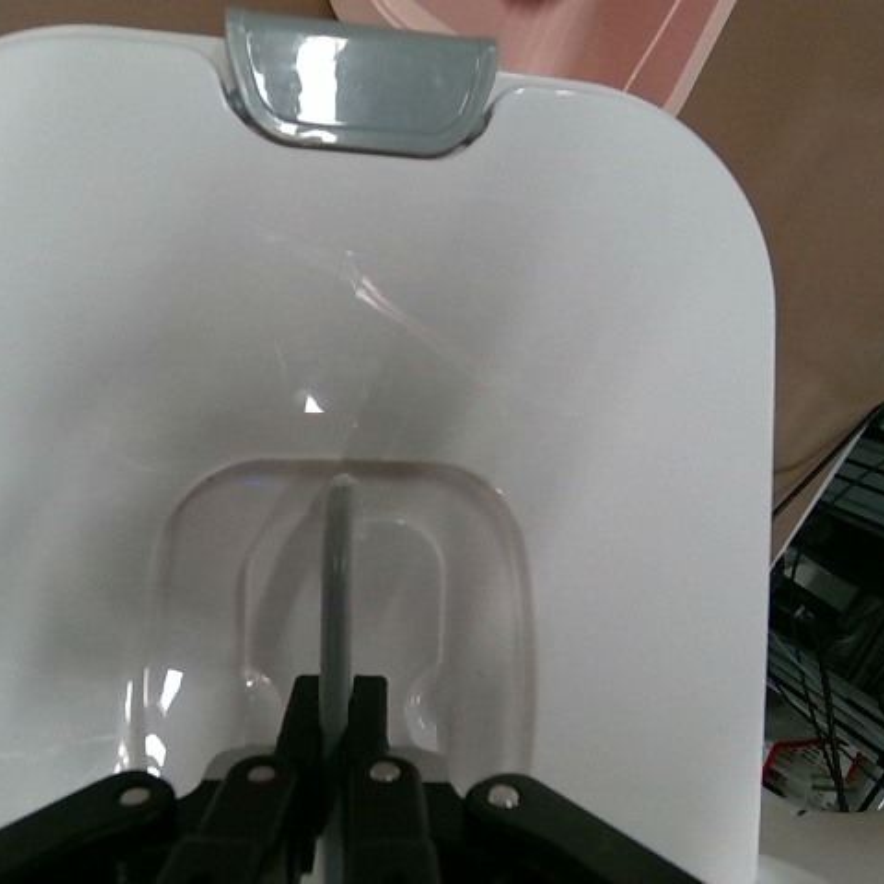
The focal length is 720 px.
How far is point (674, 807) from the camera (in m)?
0.20
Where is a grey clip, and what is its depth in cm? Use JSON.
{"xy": [323, 83], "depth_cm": 16.1}
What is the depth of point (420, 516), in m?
0.19
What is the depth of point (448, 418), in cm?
18.8
